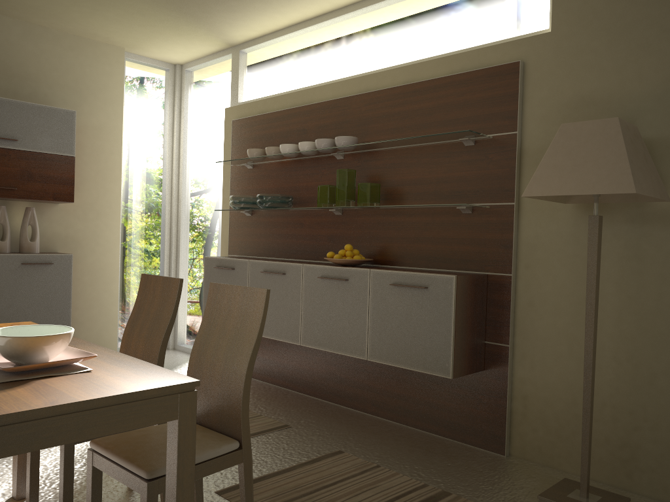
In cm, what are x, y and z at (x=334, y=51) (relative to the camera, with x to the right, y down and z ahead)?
(0, -156, 453)

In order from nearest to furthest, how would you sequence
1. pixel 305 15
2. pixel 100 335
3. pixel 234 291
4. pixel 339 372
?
pixel 234 291
pixel 339 372
pixel 305 15
pixel 100 335

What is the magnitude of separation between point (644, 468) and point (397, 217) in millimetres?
1987

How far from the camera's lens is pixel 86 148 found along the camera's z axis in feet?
17.6

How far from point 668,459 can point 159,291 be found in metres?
2.53

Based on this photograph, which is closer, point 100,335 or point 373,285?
point 373,285

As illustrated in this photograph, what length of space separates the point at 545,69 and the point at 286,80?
93.7 inches

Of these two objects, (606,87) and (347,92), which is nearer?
(606,87)

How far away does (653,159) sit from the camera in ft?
9.28

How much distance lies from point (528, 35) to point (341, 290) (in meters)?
1.90

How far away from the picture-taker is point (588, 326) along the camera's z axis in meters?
2.71

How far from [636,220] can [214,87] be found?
4150 mm

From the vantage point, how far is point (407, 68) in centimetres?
388

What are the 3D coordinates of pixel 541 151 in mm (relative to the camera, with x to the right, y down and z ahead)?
(1147, -551, 3225)

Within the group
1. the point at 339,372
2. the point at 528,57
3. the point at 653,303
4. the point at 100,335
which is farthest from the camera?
the point at 100,335

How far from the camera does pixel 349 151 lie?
4.06 meters

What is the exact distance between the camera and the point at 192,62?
5950mm

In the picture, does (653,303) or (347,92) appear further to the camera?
(347,92)

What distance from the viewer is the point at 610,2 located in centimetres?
297

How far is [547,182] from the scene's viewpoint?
2.64 m

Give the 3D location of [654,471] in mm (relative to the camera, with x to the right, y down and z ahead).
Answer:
(1548, 1070, 2811)

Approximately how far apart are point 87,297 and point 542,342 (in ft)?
13.5

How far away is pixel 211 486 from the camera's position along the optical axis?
2796mm
